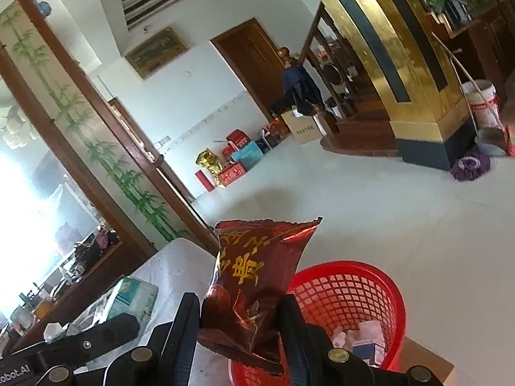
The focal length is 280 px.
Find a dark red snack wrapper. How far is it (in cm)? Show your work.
Pixel: (260, 253)
Edge pixels: (234, 359), (269, 220)
Size in pixels = √((269 − 234)² + (359 − 220)²) = 143 px
Actual size ≈ 6.1 cm
Distance from the camera = focal length × actual size ÷ size in pixels = 280 × 6.1 ÷ 143 = 11.9 cm
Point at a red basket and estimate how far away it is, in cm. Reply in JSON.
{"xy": [342, 294], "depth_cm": 35.2}
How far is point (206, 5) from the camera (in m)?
3.760
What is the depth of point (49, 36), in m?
0.842
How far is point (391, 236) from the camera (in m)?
1.399
